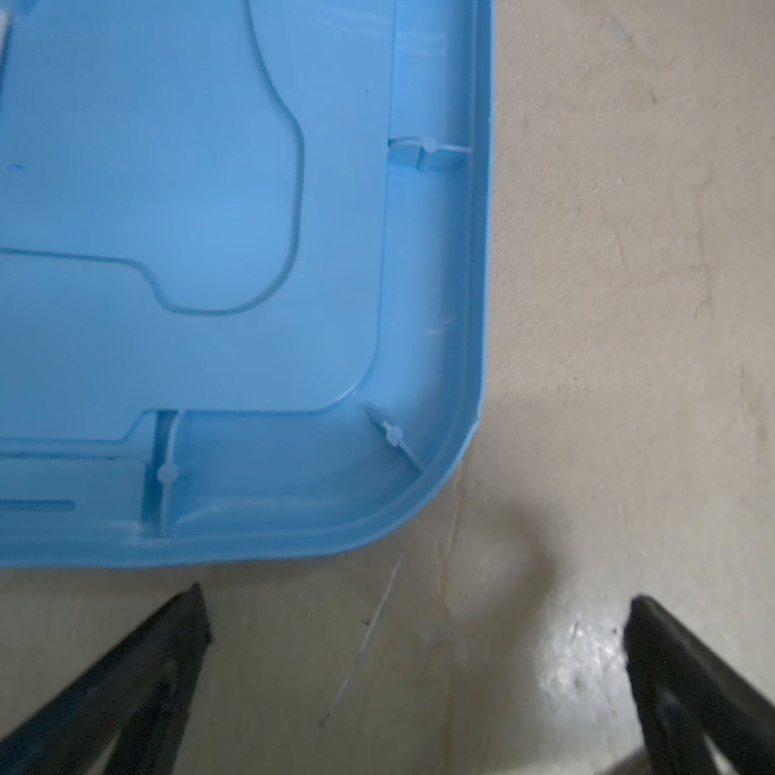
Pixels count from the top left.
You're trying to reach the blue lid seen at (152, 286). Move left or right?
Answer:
left
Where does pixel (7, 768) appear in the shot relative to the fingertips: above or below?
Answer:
below
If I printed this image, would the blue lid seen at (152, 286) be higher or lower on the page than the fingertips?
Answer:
higher
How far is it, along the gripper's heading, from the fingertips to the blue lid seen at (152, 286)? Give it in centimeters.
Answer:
4
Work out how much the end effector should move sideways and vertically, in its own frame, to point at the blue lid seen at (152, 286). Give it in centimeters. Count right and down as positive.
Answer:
-6, -6
